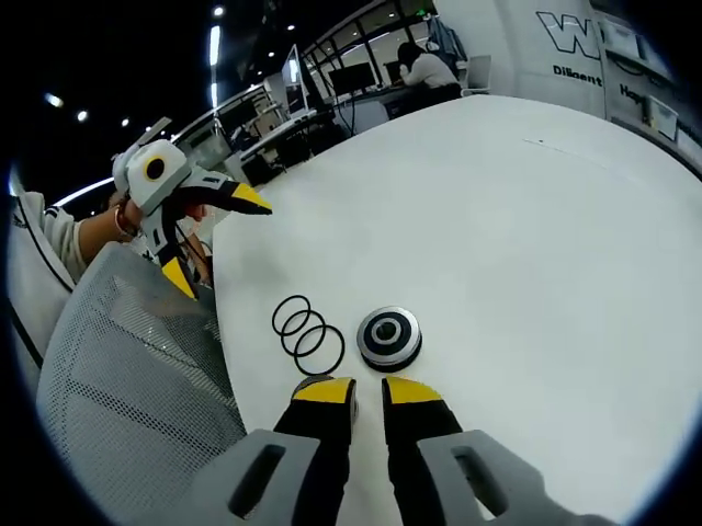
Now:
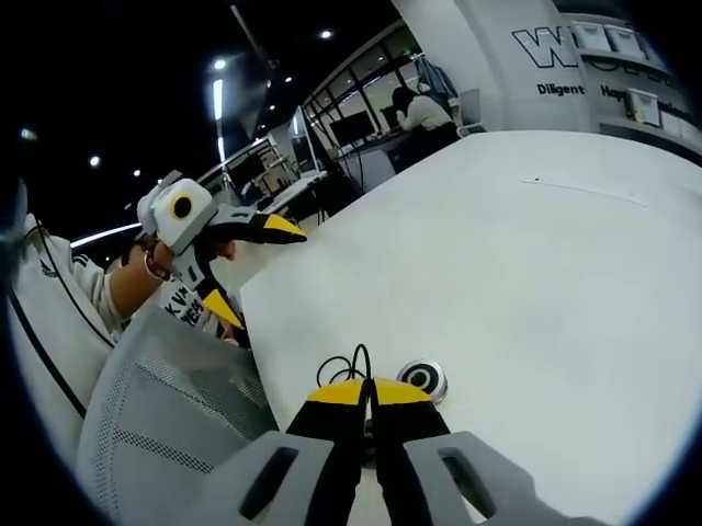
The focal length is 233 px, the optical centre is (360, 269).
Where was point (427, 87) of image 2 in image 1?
[436, 46]
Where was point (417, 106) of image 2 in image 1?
[422, 63]
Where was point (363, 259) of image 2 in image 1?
[342, 196]
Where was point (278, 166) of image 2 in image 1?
[270, 112]
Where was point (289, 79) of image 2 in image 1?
[291, 27]
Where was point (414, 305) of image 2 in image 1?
[390, 245]
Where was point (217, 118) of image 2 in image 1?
[212, 64]
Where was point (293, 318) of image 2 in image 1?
[260, 256]
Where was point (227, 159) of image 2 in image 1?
[219, 105]
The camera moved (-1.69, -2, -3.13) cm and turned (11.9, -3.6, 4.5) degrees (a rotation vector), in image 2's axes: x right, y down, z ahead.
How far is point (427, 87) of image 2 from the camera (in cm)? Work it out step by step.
Match in image 1: (436, 46)
Lens distortion: too large to triangulate
Depth ≈ 170.5 cm
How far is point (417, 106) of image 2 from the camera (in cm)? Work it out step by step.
Match in image 1: (422, 63)
Lens distortion: too large to triangulate
Depth ≈ 168.2 cm
